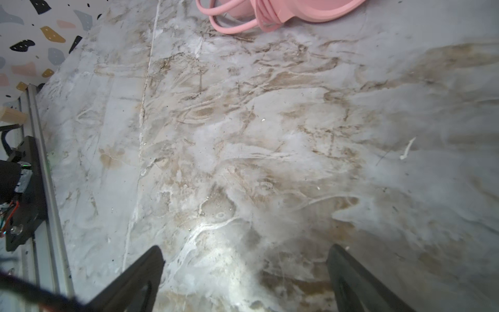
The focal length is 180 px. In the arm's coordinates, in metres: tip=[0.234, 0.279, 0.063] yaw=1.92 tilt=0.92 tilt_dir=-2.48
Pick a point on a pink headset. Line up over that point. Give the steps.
Pink headset: pixel (273, 12)
Where the gripper would land: (266, 247)
Gap right in the picture ~ 0.027 m
Gap up in the picture ~ 0.189 m
Picture right, in the arm's axes = (cos(yaw), sin(yaw)) = (cos(1.92), sin(1.92)) = (-0.342, 0.940)
Picture up, in the arm's axes = (-sin(yaw), cos(yaw)) = (-0.940, -0.342)
Move = gap right * picture right + gap up * picture up = 0.027 * (-0.342, 0.940) + 0.189 * (-0.940, -0.342) = (-0.187, -0.039) m
New position = tip + move = (0.234, 0.279) + (-0.187, -0.039) = (0.047, 0.240) m
Distance to move = sqrt((-0.187)**2 + (-0.039)**2) = 0.191 m
Already lined up (within 0.02 m)? 0.191 >= 0.02, so no
